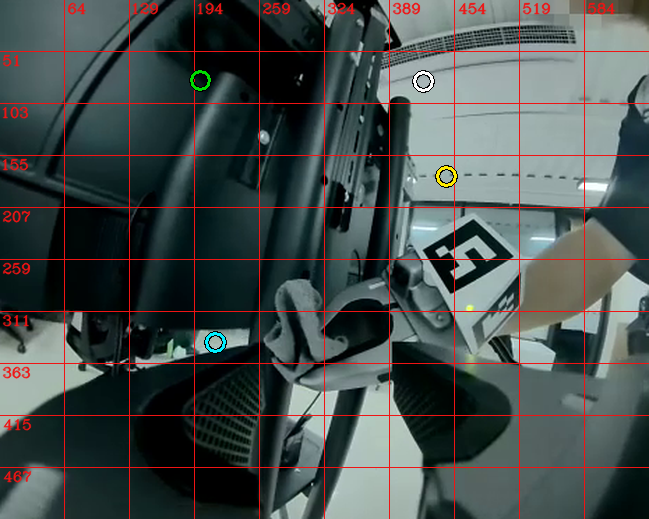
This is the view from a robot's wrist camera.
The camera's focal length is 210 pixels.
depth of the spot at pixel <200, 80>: 0.186 meters
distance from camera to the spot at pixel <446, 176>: 3.081 meters
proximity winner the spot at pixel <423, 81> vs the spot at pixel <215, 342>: the spot at pixel <423, 81>
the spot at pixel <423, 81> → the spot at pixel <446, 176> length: 2.305 meters
